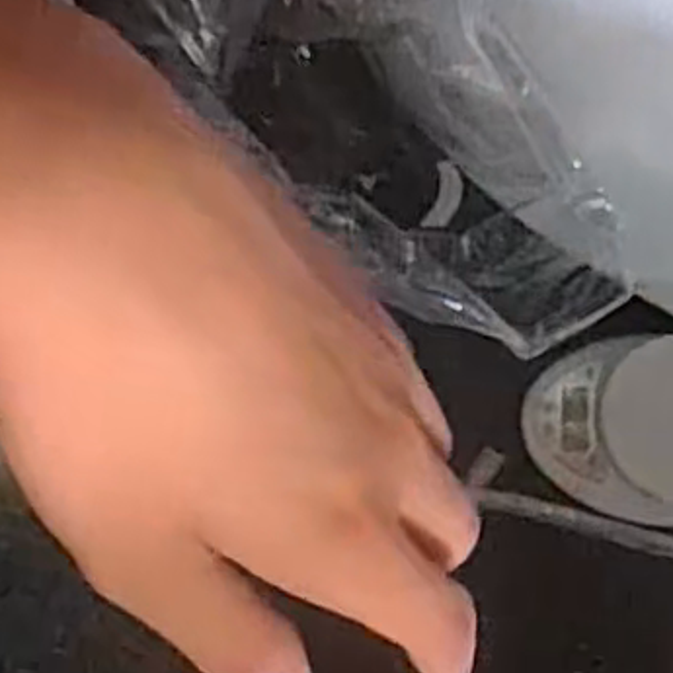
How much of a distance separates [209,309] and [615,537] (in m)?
0.592

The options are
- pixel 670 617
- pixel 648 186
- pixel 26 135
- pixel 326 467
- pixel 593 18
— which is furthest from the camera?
pixel 670 617

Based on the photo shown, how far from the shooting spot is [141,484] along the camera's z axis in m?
0.219

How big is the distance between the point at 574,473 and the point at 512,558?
0.067 metres

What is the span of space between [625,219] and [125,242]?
0.467 metres

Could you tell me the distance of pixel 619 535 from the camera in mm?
750

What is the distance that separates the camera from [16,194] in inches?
7.54

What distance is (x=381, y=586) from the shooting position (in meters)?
0.251

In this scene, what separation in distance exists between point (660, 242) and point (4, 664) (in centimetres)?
46.9

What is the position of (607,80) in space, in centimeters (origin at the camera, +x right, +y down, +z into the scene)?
(12.0, -11.3, 53.0)

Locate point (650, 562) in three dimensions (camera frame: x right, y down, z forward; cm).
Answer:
(19.4, 14.0, 74.1)

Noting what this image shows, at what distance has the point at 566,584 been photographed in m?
0.739

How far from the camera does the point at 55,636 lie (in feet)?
2.479

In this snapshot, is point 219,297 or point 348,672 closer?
point 219,297

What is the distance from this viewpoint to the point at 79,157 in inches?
7.65

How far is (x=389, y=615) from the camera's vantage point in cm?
26.0

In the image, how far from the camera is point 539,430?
2.503ft

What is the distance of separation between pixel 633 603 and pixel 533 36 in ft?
1.243

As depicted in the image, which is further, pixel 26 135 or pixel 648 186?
pixel 648 186

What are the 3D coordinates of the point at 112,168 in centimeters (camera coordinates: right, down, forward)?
(-3.6, -2.7, 19.6)

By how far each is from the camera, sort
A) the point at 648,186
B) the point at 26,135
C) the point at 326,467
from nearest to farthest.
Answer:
the point at 26,135, the point at 326,467, the point at 648,186

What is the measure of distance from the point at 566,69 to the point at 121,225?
374 mm
